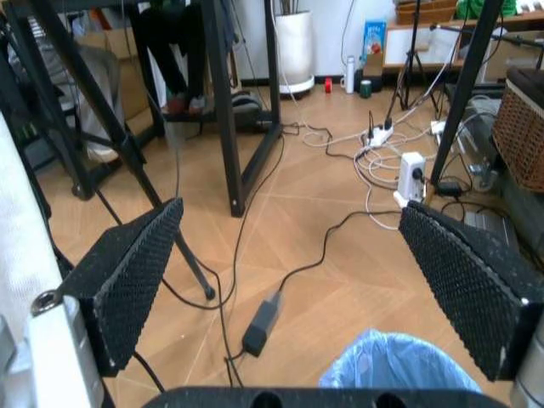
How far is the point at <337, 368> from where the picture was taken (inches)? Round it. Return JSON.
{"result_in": 17}
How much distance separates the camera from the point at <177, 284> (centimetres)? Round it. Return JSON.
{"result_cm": 97}
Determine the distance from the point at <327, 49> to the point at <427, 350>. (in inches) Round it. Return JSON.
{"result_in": 94}
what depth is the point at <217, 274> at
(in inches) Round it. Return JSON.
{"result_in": 39}
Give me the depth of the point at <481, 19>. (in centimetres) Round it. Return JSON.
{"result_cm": 79}
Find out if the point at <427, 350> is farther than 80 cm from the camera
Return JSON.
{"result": false}
